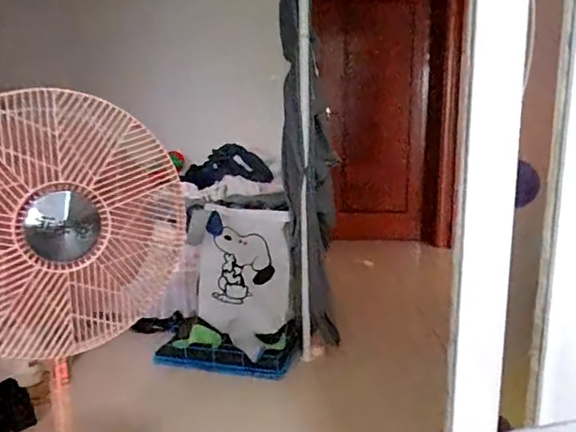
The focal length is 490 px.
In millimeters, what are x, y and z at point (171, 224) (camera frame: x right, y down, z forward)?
(-178, 13, 741)

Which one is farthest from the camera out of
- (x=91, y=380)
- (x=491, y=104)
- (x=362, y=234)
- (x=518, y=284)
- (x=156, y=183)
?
(x=362, y=234)

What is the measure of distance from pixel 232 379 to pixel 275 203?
69.0cm

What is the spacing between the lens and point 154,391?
1.719 m

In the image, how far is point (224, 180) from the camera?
7.941 feet

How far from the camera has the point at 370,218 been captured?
195.1 cm

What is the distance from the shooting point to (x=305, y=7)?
1.511 meters

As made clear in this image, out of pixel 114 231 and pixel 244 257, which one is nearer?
pixel 114 231

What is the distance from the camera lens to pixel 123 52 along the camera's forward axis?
2.501 feet

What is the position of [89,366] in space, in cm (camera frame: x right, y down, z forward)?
(-70.7, 53.8, 173.6)

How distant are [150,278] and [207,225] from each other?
100.0cm

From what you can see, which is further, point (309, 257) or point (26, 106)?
point (309, 257)

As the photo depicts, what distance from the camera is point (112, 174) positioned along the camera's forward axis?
2.237 ft

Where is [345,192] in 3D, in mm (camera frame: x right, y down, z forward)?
(221, -92, 1861)

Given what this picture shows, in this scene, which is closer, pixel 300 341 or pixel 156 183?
pixel 156 183

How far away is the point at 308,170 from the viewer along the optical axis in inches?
67.35

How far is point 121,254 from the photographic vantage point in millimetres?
699

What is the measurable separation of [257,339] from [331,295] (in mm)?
350

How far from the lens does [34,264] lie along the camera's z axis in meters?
0.626

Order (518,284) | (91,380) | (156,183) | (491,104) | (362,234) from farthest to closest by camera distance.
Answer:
1. (362,234)
2. (91,380)
3. (491,104)
4. (156,183)
5. (518,284)

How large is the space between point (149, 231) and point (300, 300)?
1091 millimetres

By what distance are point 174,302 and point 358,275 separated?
734 millimetres
